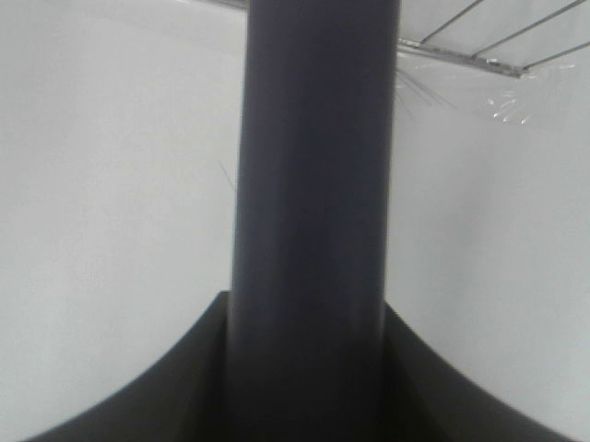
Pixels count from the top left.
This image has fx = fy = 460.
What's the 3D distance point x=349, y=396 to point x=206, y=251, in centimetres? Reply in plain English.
In the real scene, point x=349, y=396 and point x=206, y=251 are separated by 21.6 centimetres, point to point.
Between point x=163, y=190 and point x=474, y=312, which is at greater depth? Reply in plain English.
Between point x=163, y=190 and point x=474, y=312, the object deeper in the scene is point x=474, y=312.
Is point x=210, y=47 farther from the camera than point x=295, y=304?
Yes
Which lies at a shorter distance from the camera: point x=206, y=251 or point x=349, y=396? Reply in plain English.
Looking at point x=206, y=251 and point x=349, y=396, the camera sits closer to point x=349, y=396.
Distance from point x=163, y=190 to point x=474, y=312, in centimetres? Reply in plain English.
The 3D distance between point x=474, y=312 and point x=163, y=190 comes to 22.8 centimetres.
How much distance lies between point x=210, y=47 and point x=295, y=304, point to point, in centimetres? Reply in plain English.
Measured in 3D, the distance from point x=210, y=47 to point x=295, y=304 is 23.1 centimetres.
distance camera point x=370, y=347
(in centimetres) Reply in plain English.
In camera coordinates, point x=370, y=347 has a depth of 8.9 centimetres.
